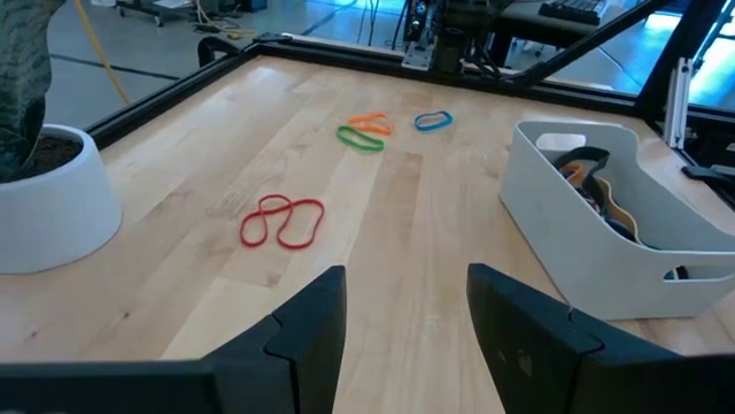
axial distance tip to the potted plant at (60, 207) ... 14.4 centimetres
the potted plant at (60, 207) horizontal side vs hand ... Left
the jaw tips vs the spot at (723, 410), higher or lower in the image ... Higher
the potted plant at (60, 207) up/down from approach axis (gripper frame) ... Down by 3.0 centimetres
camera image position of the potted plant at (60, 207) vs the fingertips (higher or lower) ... Higher
